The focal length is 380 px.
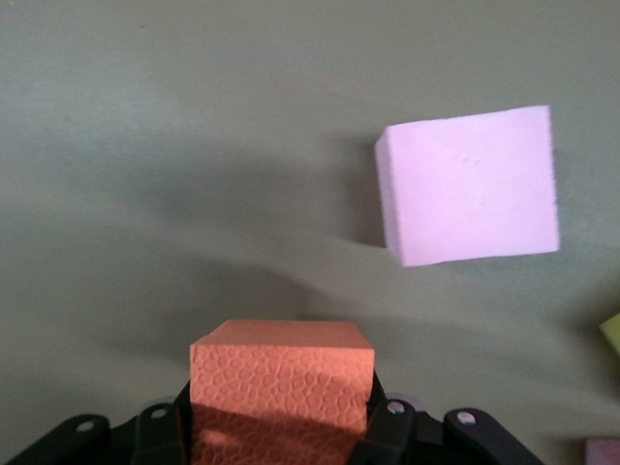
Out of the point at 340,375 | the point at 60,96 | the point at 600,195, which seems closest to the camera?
the point at 340,375

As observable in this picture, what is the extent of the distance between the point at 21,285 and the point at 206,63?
0.603ft

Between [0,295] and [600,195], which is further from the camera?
[0,295]

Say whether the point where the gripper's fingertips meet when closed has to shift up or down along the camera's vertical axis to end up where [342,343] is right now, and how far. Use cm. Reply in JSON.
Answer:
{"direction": "up", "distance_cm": 2.2}

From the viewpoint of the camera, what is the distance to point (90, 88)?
0.223 meters

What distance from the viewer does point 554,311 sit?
0.693 feet

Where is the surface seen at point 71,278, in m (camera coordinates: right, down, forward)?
(-0.153, 0.028, 0.236)

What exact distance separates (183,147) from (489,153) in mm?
165

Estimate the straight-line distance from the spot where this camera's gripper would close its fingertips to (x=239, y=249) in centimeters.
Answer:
8.5

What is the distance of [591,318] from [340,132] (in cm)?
17.7

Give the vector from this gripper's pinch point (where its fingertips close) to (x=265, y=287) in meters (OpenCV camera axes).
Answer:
(-0.017, -0.028, 0.061)

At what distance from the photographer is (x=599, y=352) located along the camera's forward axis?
8.30 inches

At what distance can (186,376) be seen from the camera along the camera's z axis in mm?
235

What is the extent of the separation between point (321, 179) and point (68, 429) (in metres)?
0.160

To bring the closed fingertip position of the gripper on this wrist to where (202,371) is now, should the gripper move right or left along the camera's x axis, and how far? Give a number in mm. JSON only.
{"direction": "left", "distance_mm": 24}

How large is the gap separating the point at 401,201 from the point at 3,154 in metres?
0.245

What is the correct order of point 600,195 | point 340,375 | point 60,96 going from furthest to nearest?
point 60,96, point 600,195, point 340,375

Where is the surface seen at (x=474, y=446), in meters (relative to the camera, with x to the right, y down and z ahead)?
(0.041, 0.054, 0.094)

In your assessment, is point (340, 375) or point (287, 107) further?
point (287, 107)

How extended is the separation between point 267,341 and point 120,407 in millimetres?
175

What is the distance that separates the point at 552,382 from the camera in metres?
0.215

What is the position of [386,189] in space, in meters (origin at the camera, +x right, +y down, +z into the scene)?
(0.037, -0.022, 0.188)

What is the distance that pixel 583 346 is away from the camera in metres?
0.211

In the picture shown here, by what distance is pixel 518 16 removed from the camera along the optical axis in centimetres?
19.8

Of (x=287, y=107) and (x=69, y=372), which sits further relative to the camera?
(x=69, y=372)

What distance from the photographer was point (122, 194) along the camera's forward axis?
22.7cm

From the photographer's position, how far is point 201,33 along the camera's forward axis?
214 millimetres
